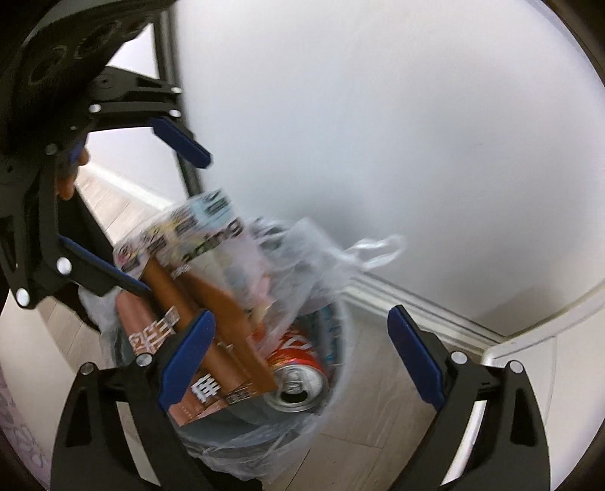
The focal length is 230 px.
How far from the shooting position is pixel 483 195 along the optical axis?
19.0 cm

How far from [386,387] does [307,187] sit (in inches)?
20.49

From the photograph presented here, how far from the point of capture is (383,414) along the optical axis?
1.479 feet

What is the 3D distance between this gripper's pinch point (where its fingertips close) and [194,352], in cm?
6.5

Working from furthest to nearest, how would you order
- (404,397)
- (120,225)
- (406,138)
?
1. (120,225)
2. (404,397)
3. (406,138)

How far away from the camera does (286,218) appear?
0.385 metres

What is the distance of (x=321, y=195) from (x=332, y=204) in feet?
0.065

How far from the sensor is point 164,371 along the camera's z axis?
6.0 centimetres

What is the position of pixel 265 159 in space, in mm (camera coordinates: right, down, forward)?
(-49, -126, 301)

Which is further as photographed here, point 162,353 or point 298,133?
point 298,133

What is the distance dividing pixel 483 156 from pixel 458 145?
30 millimetres

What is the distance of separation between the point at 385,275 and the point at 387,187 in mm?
185

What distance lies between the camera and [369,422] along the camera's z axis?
439mm

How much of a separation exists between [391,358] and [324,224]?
0.426m

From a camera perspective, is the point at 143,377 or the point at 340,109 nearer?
the point at 143,377

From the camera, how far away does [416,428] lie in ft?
1.392

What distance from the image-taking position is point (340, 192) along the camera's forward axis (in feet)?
0.956

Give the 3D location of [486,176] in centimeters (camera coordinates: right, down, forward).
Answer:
(19.3, -7.7, 17.4)

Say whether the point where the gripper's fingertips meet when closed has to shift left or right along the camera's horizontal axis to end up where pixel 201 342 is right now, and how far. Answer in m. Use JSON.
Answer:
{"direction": "left", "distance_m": 0.045}

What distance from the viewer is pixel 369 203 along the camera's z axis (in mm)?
283

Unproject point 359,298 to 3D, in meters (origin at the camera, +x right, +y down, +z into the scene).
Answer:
(0.129, 0.106, 0.486)

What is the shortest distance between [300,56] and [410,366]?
26.4 centimetres

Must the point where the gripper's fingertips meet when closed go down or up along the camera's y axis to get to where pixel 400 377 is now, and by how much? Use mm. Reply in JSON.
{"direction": "down", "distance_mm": 302}

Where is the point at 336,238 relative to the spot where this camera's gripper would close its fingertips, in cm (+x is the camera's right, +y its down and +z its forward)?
(5.6, -5.6, 23.7)

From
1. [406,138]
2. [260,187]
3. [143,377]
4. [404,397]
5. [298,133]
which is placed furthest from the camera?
[404,397]

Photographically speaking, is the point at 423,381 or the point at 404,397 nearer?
the point at 423,381

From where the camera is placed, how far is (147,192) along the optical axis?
0.544 m
